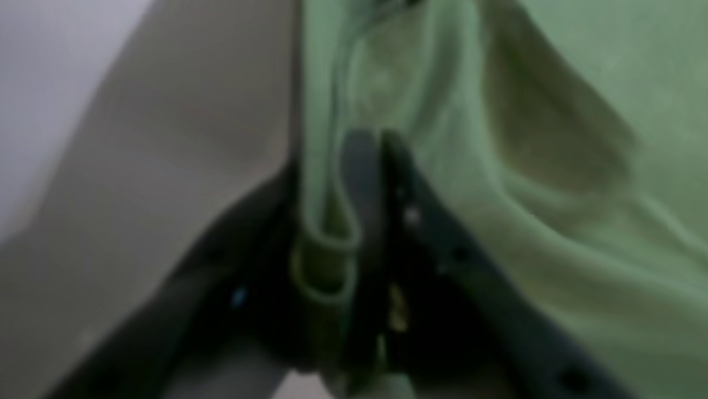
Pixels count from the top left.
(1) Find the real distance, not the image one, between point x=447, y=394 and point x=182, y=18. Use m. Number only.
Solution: 0.14
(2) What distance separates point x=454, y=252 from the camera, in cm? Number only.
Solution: 8
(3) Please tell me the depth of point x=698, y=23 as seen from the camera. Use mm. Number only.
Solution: 203
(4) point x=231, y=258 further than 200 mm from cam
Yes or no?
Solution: No
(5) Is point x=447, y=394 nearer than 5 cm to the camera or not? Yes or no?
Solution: No
